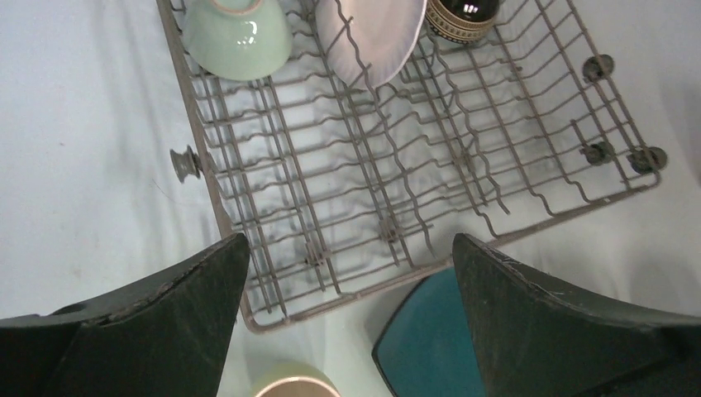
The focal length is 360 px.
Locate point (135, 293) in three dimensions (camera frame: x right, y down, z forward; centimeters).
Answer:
(-5.3, 2.3, 8.6)

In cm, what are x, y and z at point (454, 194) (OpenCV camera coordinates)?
(12.1, -0.5, 42.4)

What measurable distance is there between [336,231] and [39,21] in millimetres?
384

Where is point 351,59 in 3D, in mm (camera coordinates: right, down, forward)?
(-1, -151, 383)

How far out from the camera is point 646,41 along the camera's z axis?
568 mm

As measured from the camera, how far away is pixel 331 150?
16.05 inches

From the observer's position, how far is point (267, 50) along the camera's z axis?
0.38 metres

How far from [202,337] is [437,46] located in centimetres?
45.6

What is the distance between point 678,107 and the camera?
0.55 meters

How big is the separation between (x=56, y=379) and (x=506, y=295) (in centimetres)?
9.9

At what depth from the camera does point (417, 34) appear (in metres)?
0.31

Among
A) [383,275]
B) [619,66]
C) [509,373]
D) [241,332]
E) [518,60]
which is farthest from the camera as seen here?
[619,66]

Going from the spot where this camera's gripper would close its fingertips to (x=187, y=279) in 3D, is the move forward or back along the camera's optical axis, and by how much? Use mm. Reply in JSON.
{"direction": "back", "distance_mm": 53}

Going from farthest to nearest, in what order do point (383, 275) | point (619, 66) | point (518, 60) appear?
point (619, 66) > point (518, 60) > point (383, 275)

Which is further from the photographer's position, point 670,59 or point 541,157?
point 670,59

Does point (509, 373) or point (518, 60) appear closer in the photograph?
point (509, 373)

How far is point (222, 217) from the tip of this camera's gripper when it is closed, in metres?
0.17

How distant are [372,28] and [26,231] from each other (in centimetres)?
38.0

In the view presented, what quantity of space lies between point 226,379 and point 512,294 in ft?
1.06

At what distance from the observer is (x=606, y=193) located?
0.48 meters

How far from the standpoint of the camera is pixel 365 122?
0.43 m

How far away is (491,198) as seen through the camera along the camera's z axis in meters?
0.43

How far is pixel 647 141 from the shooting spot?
517 mm

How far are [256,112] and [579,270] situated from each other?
43.5cm

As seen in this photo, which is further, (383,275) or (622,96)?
(622,96)

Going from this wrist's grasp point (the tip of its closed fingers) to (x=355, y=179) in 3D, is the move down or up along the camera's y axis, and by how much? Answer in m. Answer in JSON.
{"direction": "up", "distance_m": 0.041}

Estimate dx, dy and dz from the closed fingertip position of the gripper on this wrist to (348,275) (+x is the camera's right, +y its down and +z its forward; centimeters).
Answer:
(-0.2, 6.4, 23.0)
